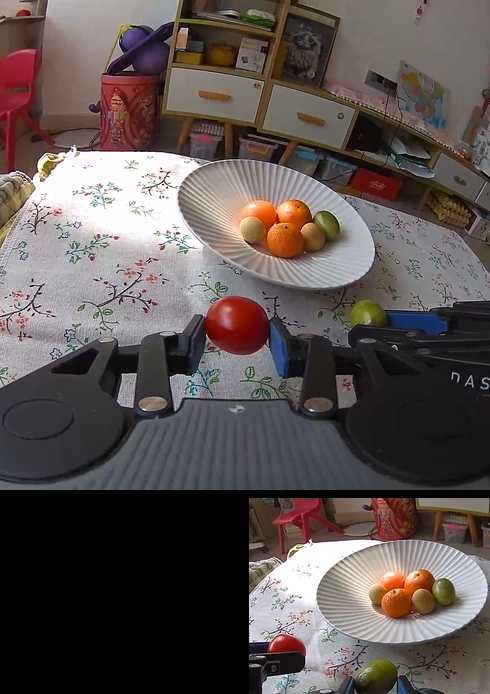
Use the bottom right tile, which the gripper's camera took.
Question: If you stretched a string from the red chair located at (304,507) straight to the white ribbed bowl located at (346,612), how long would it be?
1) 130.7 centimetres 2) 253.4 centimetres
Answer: 1) 130.7 centimetres

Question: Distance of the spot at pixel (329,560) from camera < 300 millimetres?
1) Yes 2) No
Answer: 2) No

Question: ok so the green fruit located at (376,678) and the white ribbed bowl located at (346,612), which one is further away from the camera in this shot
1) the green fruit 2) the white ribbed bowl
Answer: 2) the white ribbed bowl

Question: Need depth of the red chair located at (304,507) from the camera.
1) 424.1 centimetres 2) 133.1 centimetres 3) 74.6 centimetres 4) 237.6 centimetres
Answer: 2) 133.1 centimetres

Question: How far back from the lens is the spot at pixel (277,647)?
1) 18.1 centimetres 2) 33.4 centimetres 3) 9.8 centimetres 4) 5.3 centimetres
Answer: 1) 18.1 centimetres

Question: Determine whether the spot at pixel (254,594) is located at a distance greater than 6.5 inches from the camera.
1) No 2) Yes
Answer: 2) Yes

